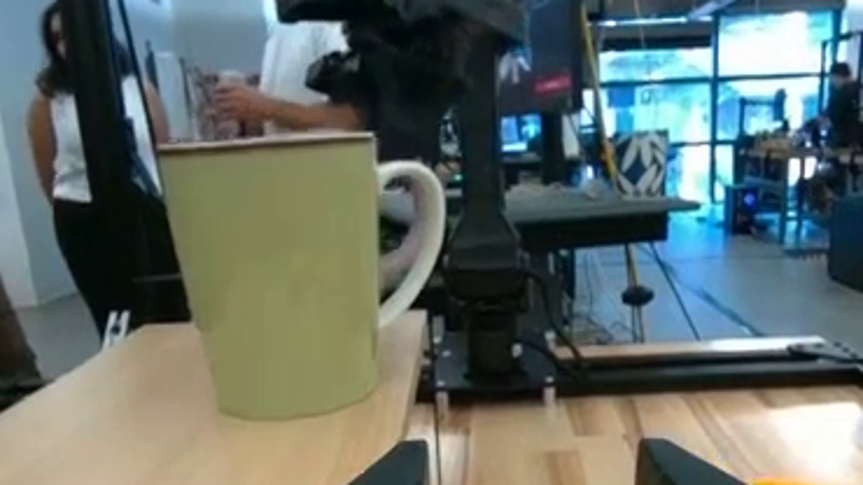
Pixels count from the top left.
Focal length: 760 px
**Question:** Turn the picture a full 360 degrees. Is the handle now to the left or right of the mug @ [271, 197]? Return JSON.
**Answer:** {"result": "right"}

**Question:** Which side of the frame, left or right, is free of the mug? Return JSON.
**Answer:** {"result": "right"}

